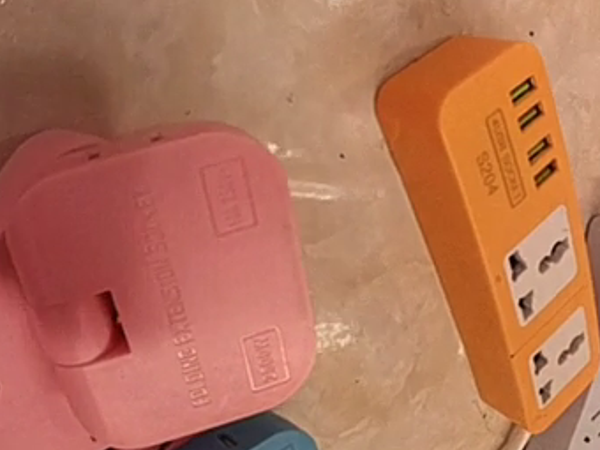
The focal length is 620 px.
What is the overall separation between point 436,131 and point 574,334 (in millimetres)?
117

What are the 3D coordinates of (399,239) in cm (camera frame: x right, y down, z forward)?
(3.5, 0.5, 21.7)

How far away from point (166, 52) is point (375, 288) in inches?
4.25

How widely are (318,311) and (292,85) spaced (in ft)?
0.245

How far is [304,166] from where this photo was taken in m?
0.191

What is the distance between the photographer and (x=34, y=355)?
0.126 meters

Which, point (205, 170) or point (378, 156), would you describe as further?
point (378, 156)

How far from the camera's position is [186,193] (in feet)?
0.381

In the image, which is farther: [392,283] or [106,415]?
[392,283]

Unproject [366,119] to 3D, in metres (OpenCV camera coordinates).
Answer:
(0.021, -0.034, 0.198)

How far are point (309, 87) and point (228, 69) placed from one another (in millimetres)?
27

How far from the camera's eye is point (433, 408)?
24.9 cm

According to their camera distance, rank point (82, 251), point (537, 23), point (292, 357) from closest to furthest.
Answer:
1. point (82, 251)
2. point (292, 357)
3. point (537, 23)

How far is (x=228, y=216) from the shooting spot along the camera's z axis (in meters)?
0.120

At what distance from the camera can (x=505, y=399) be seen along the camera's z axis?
241mm

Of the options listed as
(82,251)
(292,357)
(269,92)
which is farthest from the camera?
(269,92)

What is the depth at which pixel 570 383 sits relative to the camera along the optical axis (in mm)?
245

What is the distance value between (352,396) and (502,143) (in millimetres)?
105

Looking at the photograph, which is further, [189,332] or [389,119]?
[389,119]

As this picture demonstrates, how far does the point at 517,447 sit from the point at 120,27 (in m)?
0.251

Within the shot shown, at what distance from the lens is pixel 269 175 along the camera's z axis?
12.1cm

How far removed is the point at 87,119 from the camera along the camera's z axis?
15.6 centimetres

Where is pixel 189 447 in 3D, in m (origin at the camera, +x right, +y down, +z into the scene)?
(-0.028, 0.059, 0.156)
